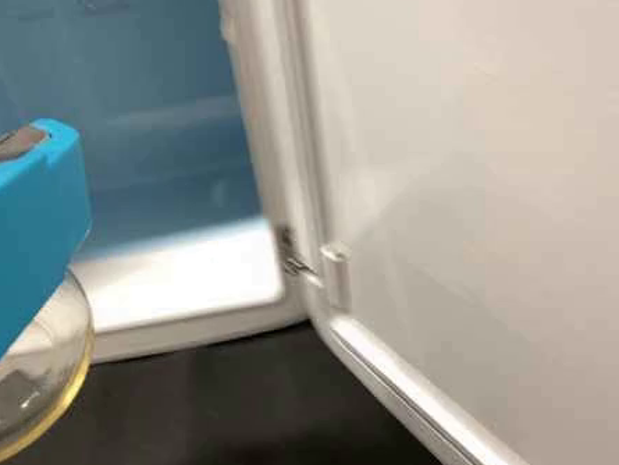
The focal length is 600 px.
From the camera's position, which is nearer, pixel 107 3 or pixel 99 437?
pixel 99 437

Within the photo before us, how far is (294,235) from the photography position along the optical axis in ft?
1.152

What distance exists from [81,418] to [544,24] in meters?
0.320

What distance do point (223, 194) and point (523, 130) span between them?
342 mm

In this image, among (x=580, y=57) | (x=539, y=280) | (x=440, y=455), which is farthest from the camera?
(x=440, y=455)

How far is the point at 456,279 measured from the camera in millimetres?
235

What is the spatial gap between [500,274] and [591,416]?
0.173ft

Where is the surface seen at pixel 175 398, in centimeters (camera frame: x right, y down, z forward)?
(-8.1, 10.1, 35.8)

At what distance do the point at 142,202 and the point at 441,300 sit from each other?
1.066 feet

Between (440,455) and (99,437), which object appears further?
(99,437)

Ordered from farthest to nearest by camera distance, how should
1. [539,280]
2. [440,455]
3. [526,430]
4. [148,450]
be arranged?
[148,450], [440,455], [526,430], [539,280]

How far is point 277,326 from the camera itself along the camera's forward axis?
15.48 inches

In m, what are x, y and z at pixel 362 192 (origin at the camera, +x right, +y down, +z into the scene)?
(0.023, -0.017, 0.272)

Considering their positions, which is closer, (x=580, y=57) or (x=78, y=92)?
(x=580, y=57)

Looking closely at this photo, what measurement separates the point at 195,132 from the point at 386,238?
12.60 inches

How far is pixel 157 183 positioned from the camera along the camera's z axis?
531 mm

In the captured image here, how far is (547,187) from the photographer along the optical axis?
18.1 centimetres

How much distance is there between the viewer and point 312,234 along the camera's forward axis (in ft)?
1.057

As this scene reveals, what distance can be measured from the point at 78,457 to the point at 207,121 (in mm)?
314

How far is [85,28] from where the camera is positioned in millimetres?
496

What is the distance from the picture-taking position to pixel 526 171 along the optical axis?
186mm

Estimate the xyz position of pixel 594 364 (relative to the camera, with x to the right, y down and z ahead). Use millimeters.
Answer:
(86, 40, 192)

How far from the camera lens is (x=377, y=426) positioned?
323mm
